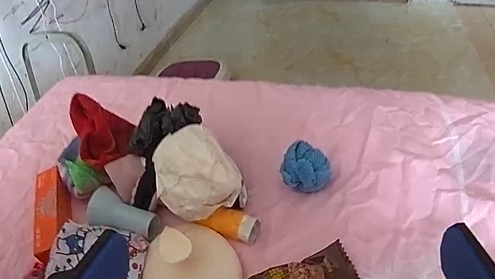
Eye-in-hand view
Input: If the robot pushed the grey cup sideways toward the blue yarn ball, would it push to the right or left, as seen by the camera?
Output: Right.
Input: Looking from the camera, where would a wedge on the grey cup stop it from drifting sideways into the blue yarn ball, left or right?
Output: Right.
